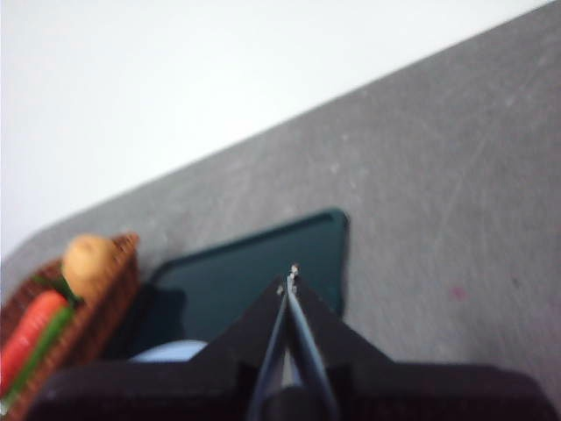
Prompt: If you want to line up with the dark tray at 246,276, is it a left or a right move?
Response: left

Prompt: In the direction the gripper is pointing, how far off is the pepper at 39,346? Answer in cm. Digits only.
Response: 25.1

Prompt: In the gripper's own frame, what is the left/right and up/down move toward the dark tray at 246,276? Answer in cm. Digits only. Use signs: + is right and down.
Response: (-4.2, 13.8)

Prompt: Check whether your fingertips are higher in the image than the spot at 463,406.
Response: yes

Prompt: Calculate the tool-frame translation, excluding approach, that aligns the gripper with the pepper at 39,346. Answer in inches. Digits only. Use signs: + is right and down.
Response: (-10.8, 9.0)

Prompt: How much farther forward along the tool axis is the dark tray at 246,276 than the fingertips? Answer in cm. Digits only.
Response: 24.7

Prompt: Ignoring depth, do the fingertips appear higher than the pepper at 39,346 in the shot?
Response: yes

